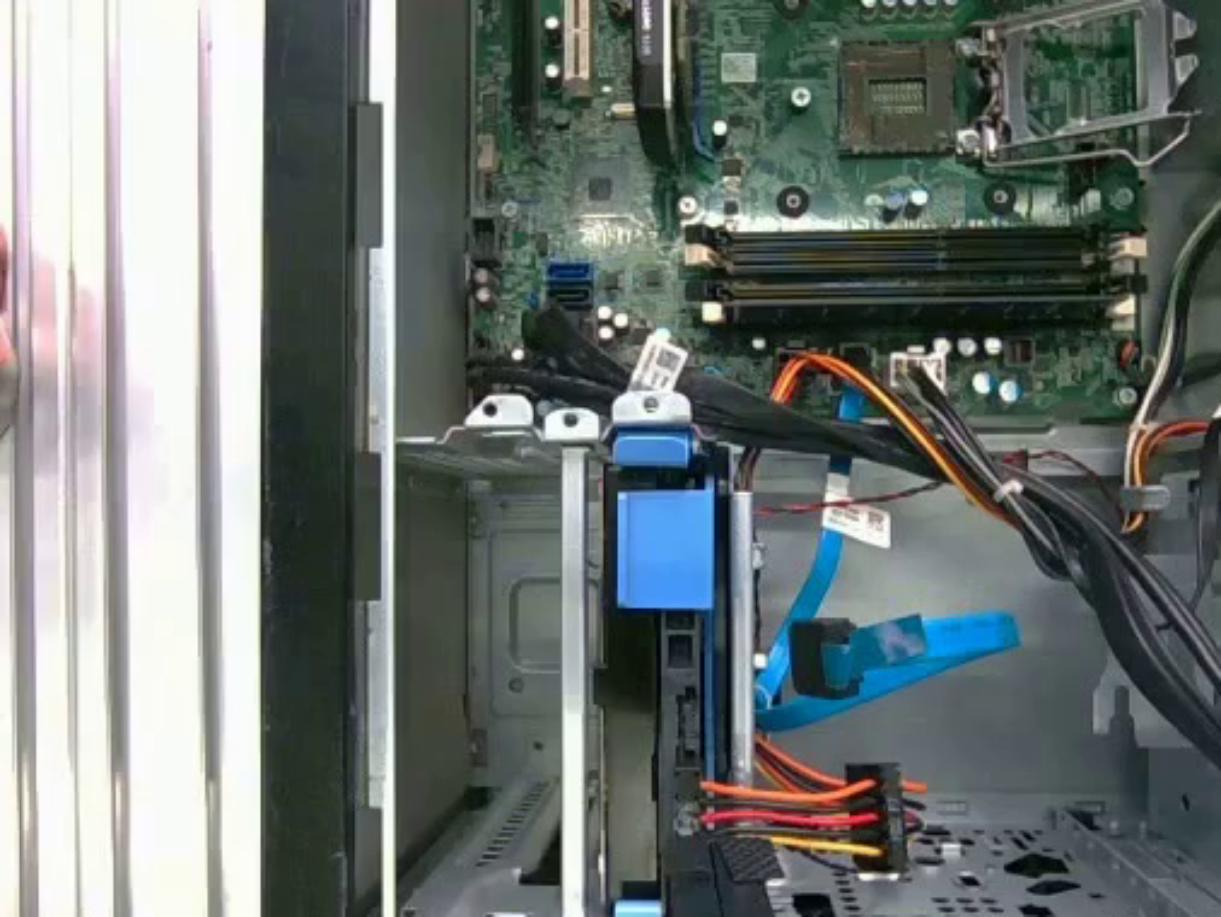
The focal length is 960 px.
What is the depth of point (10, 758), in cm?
38.7
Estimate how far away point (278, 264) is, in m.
0.201
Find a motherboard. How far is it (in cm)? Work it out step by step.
Location: (729, 114)
Edges: (474, 173), (1137, 173)
Apparent span = 1137 − 474 = 663 px
Physical span ≈ 24.1 cm
Distance = focal length × physical span / apparent span = 960 × 24.1 / 663 = 34.9 cm
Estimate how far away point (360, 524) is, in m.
0.205
